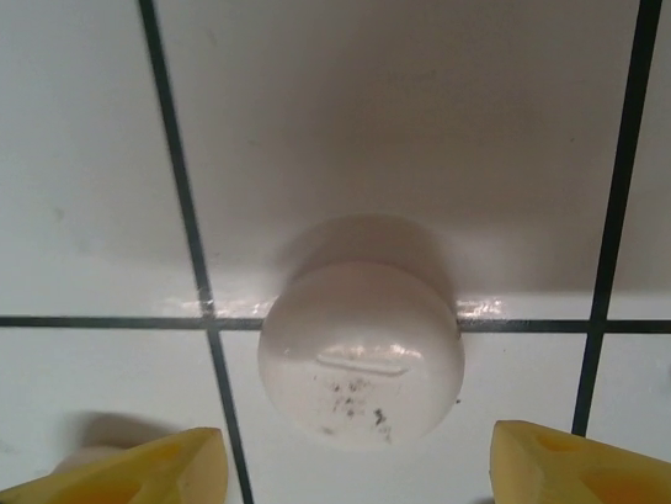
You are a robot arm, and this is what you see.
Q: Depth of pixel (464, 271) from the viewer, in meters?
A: approximately 0.117m
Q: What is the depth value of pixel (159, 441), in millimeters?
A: approximately 83mm
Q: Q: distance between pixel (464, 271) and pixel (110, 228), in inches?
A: approximately 3.6in
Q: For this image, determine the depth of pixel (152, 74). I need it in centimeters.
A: approximately 11.0cm
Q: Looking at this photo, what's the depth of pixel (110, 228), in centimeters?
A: approximately 12.6cm
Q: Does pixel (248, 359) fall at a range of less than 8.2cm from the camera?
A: no
